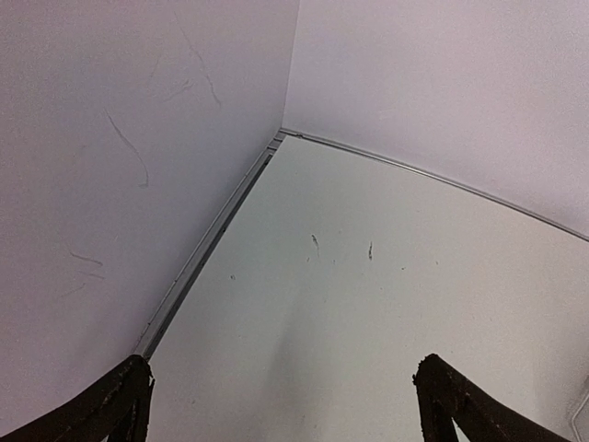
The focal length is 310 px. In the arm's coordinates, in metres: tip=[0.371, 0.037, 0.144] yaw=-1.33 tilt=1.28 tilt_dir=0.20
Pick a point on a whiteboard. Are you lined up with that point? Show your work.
Whiteboard: pixel (356, 266)
Going straight down, the gripper lands at: (258, 432)
Error right in the picture ~ 0.093 m
Error up in the picture ~ 0.166 m
Picture right, in the arm's axes = (cos(yaw), sin(yaw)) = (cos(-1.33), sin(-1.33)) = (0.238, -0.971)
Picture up, in the arm's axes = (-sin(yaw), cos(yaw)) = (0.971, 0.238)
Move = error right * picture right + error up * picture up = 0.093 * (0.238, -0.971) + 0.166 * (0.971, 0.238) = (0.183, -0.051) m
New position = tip + move = (0.371, 0.037) + (0.183, -0.051) = (0.554, -0.014) m
Length of the move = sqrt(0.183**2 + (-0.051)**2) = 0.190 m
Lined up (within 0.02 m)? 0.190 >= 0.02, so no
